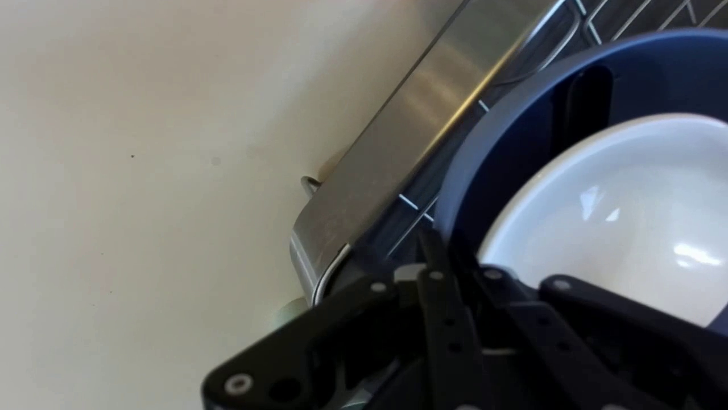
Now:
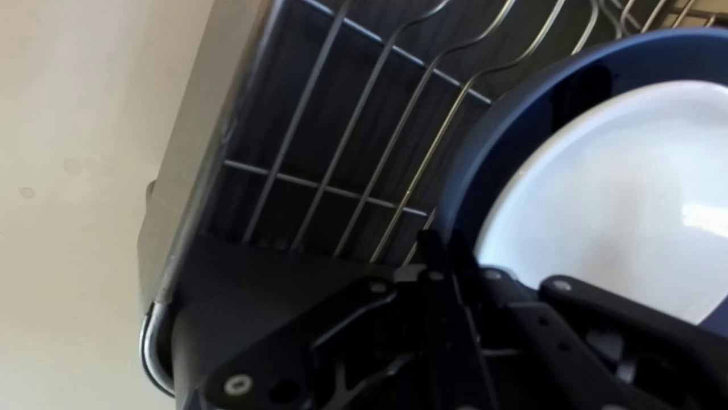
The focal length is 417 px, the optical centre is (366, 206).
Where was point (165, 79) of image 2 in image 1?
[335, 106]
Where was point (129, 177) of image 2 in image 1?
[282, 169]
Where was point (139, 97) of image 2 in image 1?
[314, 113]
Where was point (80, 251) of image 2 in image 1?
[224, 216]
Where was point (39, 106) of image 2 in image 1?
[252, 102]
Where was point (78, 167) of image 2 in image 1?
[254, 151]
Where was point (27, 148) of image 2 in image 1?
[230, 128]
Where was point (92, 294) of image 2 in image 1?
[214, 254]
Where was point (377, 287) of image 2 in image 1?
on the gripper
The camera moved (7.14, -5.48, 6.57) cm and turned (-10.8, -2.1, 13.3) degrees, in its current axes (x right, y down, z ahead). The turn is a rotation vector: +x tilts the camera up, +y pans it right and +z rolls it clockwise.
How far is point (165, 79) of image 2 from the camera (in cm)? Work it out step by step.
Same point in image 1: (335, 106)
Lens distortion: small
Corrected for the turn = (335, 106) rotated by (10.8, 2.1, -13.3) degrees = (316, 28)
Disparity in x = 316 - 165 = 151 px
Pixels from centre = 316 - 366 = -50 px
Depth = (focal length * move right - pixels from centre * move ahead) / disparity = (417 * 7.14 - (-50) * 6.57) / 151 = (2977.38 - (-328.5)) / 151 = 3305.88 / 151 = 21.9 cm
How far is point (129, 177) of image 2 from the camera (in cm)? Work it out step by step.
Same point in image 1: (282, 169)
Lens distortion: small
Corrected for the turn = (282, 169) rotated by (10.8, 2.1, -13.3) degrees = (280, 108)
Disparity in x = 280 - 129 = 151 px
Pixels from centre = 280 - 366 = -86 px
Depth = (focal length * move right - pixels from centre * move ahead) / disparity = (417 * 7.14 - (-86) * 6.57) / 151 = (2977.38 - (-565.02)) / 151 = 3542.4 / 151 = 23.5 cm
